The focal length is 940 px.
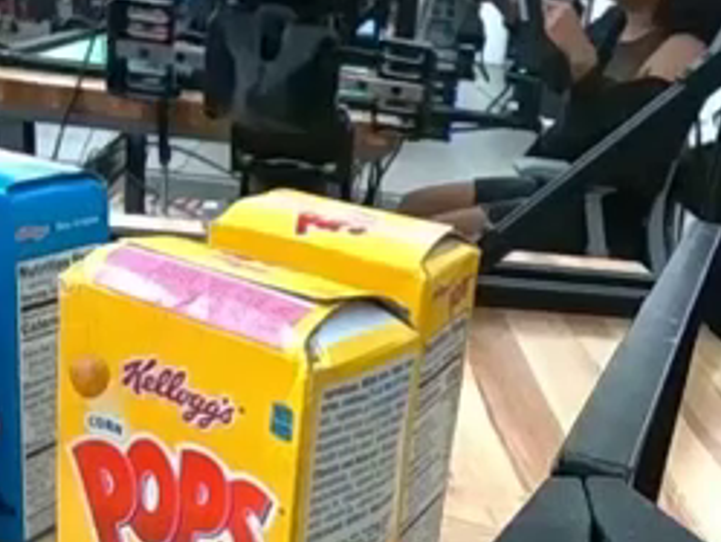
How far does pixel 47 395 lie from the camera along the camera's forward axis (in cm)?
31.9

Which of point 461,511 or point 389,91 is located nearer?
point 461,511

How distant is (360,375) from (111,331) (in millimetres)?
58

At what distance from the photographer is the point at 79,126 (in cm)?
165.7

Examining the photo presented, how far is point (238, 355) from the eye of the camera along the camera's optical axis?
0.201m

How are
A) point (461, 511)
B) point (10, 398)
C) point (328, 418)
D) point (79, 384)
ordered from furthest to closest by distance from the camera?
point (461, 511)
point (10, 398)
point (79, 384)
point (328, 418)

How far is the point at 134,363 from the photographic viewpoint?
0.217 metres

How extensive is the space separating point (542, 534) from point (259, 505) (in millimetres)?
130

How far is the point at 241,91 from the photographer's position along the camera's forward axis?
53.7cm

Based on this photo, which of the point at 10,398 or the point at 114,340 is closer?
the point at 114,340

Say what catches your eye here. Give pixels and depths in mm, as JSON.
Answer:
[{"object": "yellow boxes", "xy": [238, 505], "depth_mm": 208}]

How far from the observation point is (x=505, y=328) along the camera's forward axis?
709 mm

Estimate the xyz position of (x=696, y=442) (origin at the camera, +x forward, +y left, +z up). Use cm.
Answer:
(55.1, -20.7, -10.5)

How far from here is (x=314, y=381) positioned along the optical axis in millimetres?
194

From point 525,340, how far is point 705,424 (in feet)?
0.520

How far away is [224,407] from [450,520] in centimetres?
26.3

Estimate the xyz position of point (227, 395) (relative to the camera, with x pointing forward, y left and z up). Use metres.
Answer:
(0.205, 0.028, -0.027)

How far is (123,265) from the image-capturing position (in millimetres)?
222
